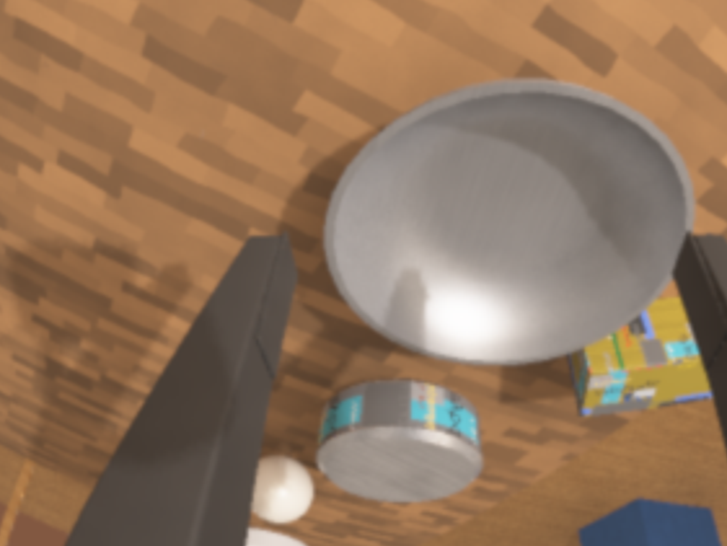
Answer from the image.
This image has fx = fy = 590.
Question: Estimate the distance between the camera and the can at 399,441. Use inches.
Answer: 10.7

Question: distance from camera to the box at 640,366, in inches?
Answer: 8.7

Question: Estimate the depth separation of the ball at 280,490 relative to the bowl at 508,221. Use inches.
Answer: 4.8

Question: Pixel 477,446 is how far from the camera, in inches?
Answer: 11.3

Question: Estimate the camera's range to pixel 58,104. Use inches.
Answer: 7.9

Question: Quick one: how much further out is pixel 301,353 than pixel 624,24, in inches?
Answer: 5.0

Question: Identify whichever of pixel 303,236 and pixel 593,159 lies farther from the camera.
Answer: pixel 303,236

